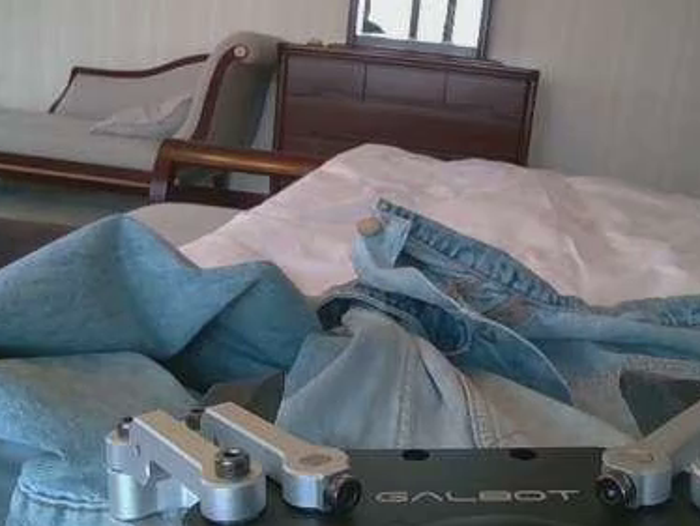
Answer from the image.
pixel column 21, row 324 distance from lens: 0.3 meters
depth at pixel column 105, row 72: 3.8 meters
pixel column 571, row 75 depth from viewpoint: 3.5 meters
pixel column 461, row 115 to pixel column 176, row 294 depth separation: 2.8 meters
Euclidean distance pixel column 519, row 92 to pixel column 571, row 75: 0.6 meters
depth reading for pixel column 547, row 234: 1.0 meters
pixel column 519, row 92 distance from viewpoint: 3.1 meters
